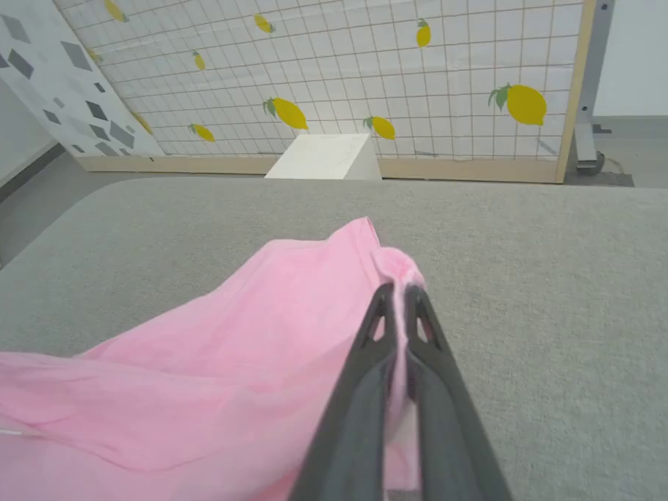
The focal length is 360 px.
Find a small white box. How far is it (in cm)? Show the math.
Pixel: (320, 155)
Endpoints: (281, 157), (375, 157)
Apparent size = 375 - 281 = 94 px
Actual size ≈ 25.1 cm
Distance = focal length · actual size / apparent size = 360 · 25.1 / 94 = 96.1 cm
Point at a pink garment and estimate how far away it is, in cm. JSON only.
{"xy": [165, 421], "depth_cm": 22.0}
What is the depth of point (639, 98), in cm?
84.3
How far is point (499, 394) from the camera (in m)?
0.227
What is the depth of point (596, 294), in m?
0.262
